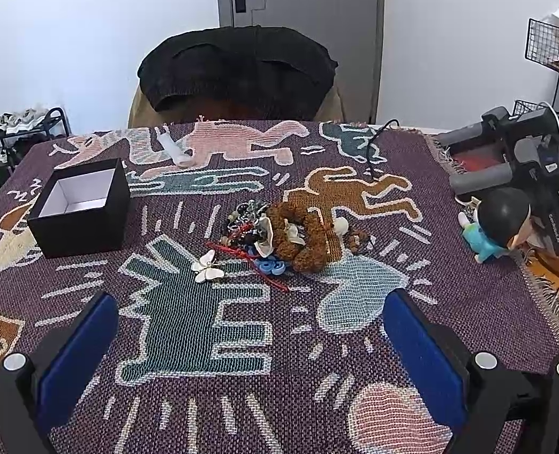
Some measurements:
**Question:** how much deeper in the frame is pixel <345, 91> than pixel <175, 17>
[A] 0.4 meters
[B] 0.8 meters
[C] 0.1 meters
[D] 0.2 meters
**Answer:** [A]

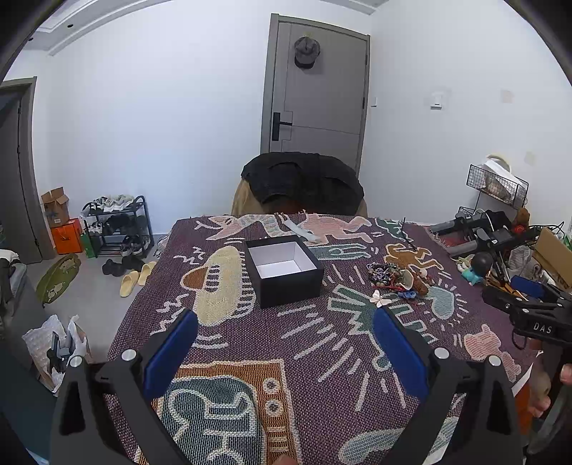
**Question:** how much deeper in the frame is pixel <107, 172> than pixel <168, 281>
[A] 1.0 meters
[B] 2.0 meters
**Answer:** [A]

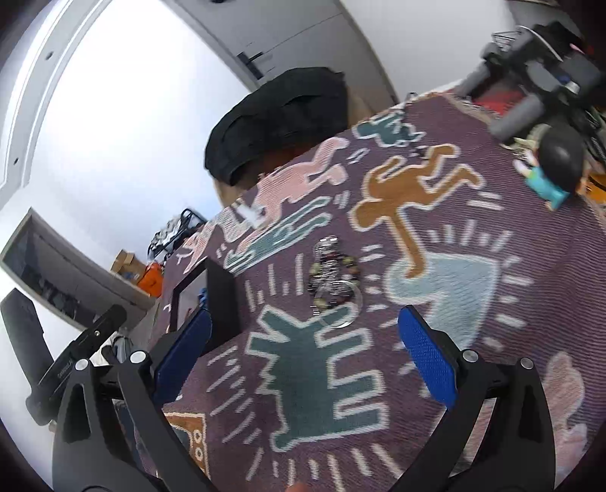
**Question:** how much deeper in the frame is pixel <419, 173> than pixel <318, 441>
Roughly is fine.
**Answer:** 0.1 meters

